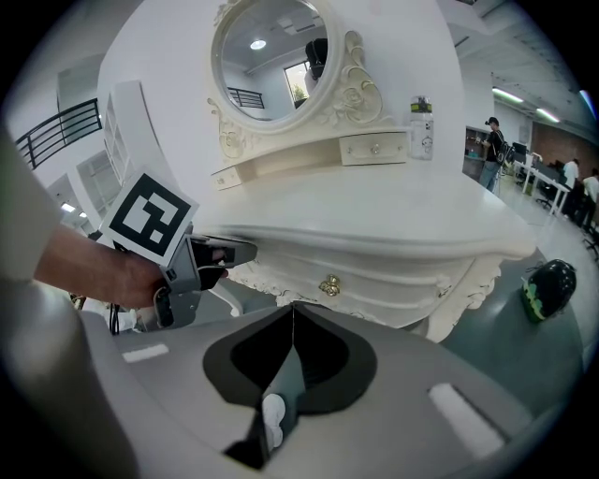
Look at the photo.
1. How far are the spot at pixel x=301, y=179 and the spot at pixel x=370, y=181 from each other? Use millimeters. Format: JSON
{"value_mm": 172}
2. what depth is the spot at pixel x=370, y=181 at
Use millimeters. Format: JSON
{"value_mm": 227}
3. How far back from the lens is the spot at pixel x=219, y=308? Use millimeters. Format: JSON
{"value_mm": 924}
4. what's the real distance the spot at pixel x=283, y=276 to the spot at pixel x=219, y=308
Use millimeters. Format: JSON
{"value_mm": 976}
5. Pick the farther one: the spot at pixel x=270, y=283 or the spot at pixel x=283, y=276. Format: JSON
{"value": "spot at pixel x=270, y=283"}
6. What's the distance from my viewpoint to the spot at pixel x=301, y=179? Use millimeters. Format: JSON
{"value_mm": 342}
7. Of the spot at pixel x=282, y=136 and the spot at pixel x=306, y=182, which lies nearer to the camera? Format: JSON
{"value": "spot at pixel x=306, y=182"}
